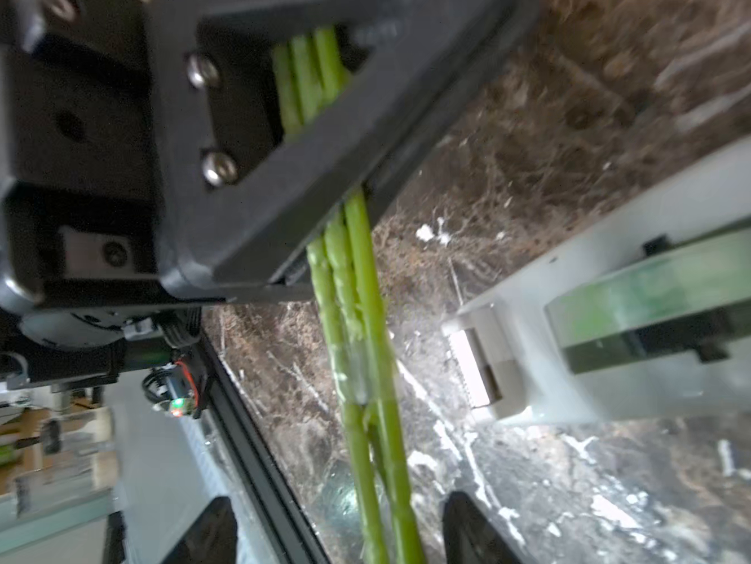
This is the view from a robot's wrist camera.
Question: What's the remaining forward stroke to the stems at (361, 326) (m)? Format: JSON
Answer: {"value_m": 0.009}

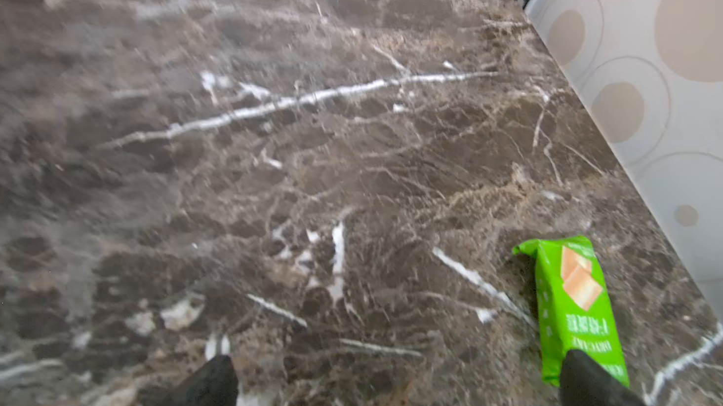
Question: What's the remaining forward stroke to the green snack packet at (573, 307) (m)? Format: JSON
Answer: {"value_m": 0.059}

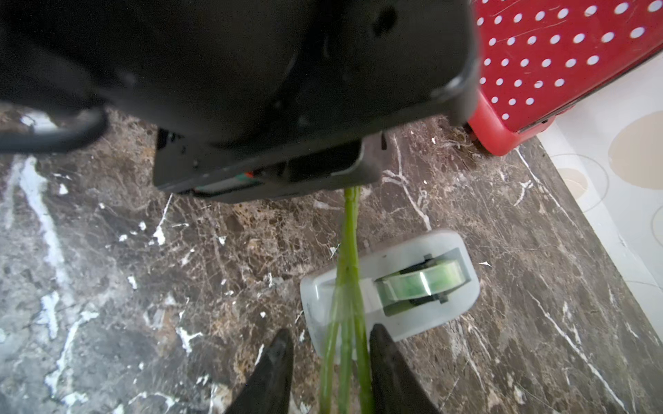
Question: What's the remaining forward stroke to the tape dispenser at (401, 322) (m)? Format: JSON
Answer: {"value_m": 0.038}

